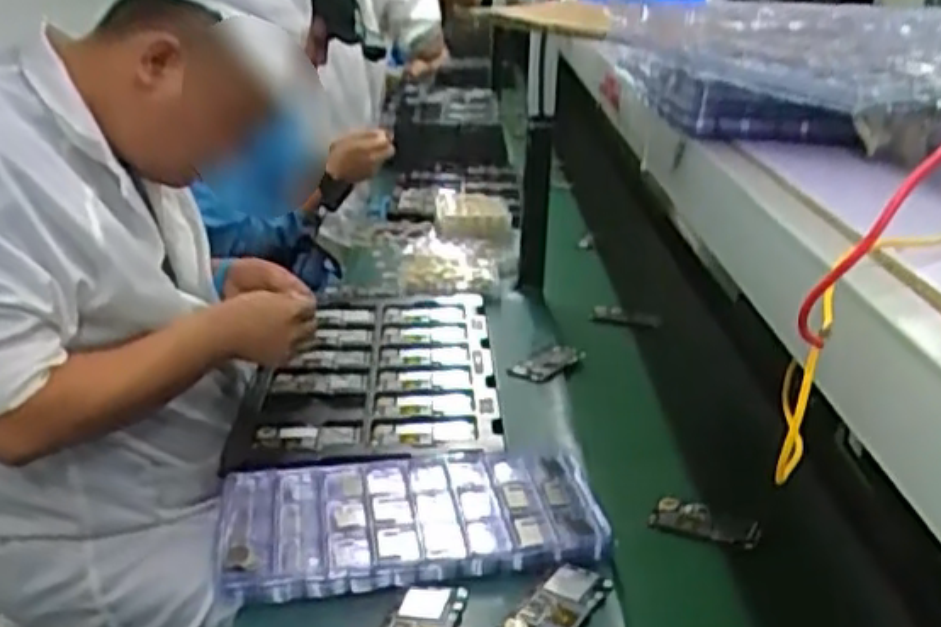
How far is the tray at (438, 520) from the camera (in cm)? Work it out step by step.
Endpoints: (216, 540), (601, 508)
Actual size ~ 38.2 cm
Apparent size = sqrt((601 - 216)**2 + (540 - 508)**2) = 386 px
Focal length ~ 980 px
Depth = focal length * actual size / apparent size = 980 * 38.2 / 386 = 97.0 cm
